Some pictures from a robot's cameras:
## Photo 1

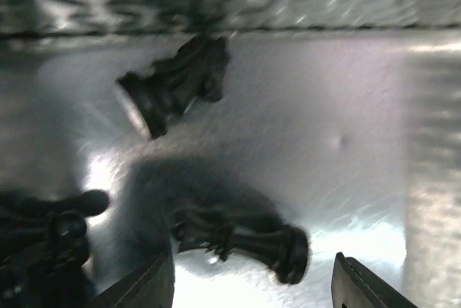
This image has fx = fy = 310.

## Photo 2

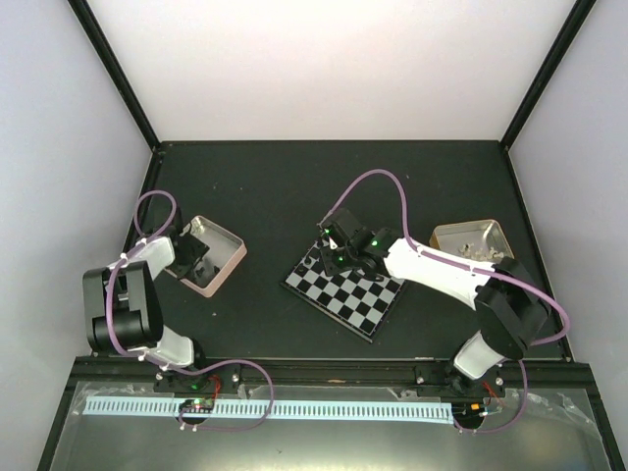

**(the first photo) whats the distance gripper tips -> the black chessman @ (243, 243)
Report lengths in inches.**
0.4

